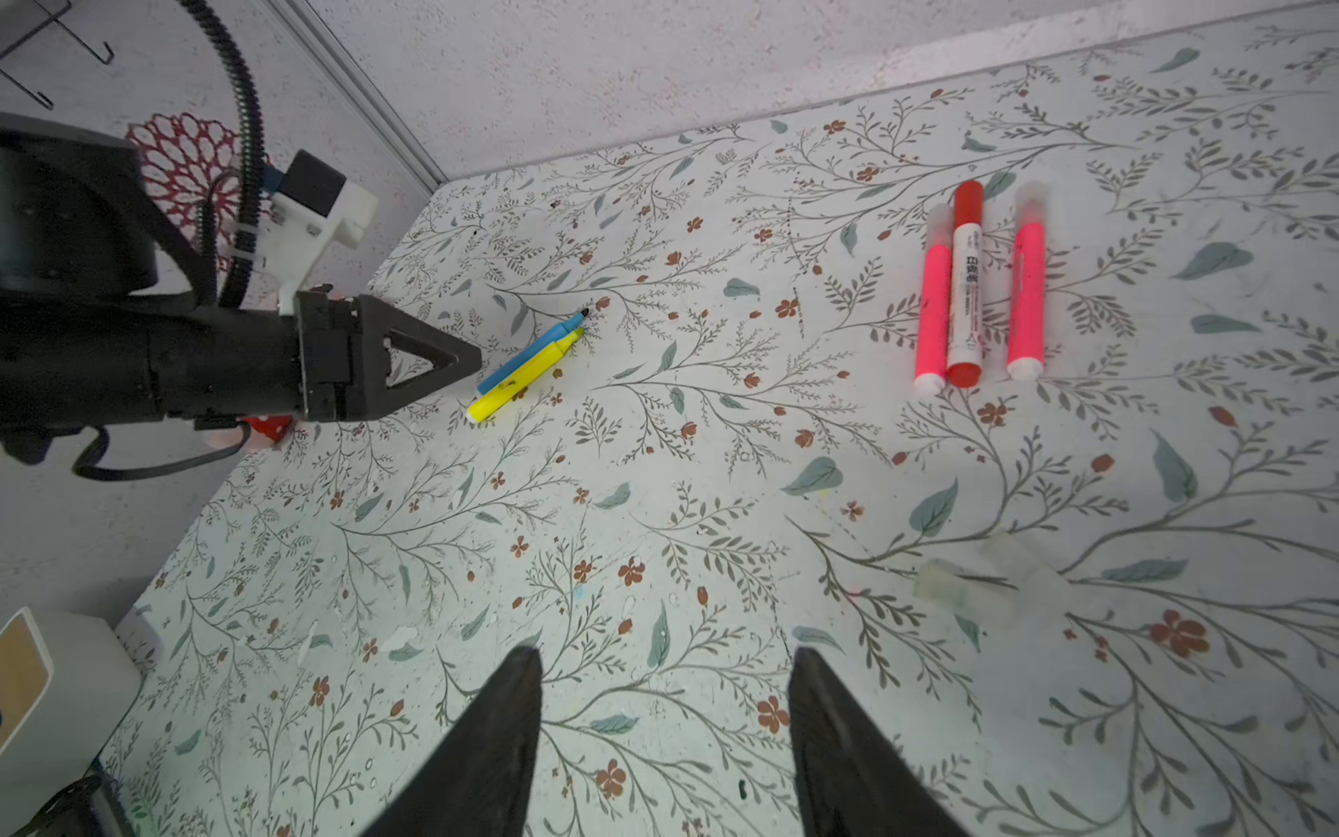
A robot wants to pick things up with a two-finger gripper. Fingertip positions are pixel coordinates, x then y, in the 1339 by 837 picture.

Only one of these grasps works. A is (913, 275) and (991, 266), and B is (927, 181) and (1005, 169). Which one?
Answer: A

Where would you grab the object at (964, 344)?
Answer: [[909, 287], [995, 287]]

